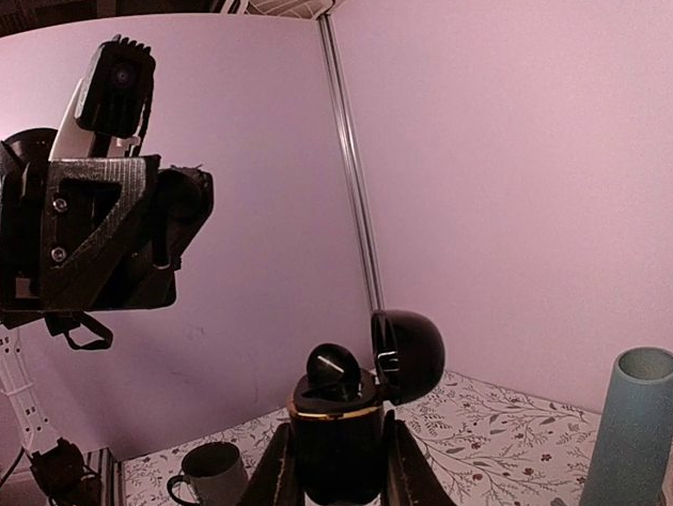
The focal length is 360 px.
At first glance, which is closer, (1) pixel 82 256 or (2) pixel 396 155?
(1) pixel 82 256

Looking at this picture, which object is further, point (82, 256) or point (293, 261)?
point (293, 261)

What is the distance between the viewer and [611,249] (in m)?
0.429

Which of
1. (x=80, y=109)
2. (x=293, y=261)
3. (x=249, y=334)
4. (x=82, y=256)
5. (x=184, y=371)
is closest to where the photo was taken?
(x=82, y=256)

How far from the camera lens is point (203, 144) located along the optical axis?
0.727 meters

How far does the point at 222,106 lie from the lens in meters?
0.745

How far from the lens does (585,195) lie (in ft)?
1.477

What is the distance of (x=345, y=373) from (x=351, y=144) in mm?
877

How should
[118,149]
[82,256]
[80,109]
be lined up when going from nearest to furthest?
[82,256]
[80,109]
[118,149]

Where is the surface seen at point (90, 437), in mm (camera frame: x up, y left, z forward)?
(-394, 527, 587)

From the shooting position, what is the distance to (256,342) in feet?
2.600

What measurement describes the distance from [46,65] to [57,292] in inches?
30.35

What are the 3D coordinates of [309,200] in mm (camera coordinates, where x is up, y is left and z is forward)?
(125, 65, 862)

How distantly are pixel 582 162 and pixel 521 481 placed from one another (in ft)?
1.526

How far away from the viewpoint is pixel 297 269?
0.846 metres

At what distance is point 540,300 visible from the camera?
0.554 metres

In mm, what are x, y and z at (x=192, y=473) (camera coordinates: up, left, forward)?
(-321, 210, 437)

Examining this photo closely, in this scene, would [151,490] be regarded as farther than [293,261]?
No

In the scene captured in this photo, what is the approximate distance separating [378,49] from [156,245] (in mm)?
806

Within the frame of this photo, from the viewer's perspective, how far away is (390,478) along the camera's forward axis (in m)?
0.071

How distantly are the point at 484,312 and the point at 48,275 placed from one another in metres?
0.691

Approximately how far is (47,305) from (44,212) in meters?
0.038

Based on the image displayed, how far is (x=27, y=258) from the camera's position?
0.400 ft
